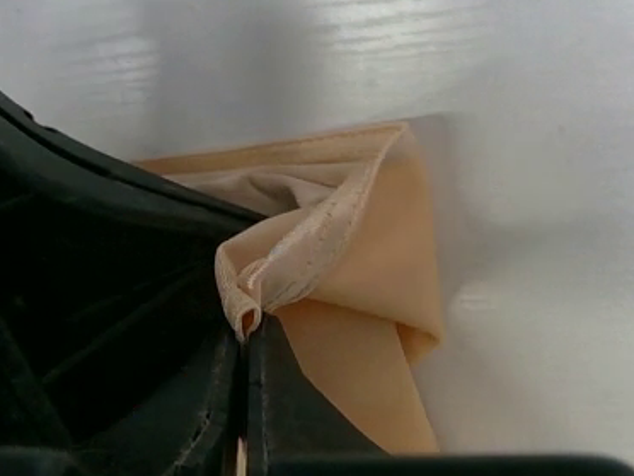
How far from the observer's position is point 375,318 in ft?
0.589

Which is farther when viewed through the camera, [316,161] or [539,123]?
[316,161]

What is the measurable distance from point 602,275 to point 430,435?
6.4 centimetres

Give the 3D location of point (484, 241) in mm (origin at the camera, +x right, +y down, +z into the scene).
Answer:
(43, 1, 178)

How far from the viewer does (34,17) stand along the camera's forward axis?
8.14 inches

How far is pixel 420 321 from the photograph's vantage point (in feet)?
0.587

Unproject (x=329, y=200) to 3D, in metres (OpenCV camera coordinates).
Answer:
(0.003, -0.009, 0.166)

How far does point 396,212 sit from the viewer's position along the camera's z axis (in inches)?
6.82

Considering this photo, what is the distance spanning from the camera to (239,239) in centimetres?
16.0

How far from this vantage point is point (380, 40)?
17.2cm

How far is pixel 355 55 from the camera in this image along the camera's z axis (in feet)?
0.576

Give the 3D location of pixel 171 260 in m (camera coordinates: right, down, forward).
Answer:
(-0.035, 0.005, 0.158)

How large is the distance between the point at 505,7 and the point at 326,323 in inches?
3.44

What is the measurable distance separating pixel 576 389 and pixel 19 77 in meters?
0.194

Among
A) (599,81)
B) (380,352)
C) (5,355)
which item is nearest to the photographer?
(5,355)

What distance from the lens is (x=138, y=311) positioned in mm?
156

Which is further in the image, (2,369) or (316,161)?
(316,161)

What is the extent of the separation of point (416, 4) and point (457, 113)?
0.028 meters

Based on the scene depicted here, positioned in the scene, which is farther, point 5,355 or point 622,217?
point 622,217

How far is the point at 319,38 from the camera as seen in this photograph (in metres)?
0.177

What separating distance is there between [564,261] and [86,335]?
0.118 metres

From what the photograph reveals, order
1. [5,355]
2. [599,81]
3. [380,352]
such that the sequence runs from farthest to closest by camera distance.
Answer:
[380,352] > [599,81] > [5,355]

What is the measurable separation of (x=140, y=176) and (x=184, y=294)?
0.031 m
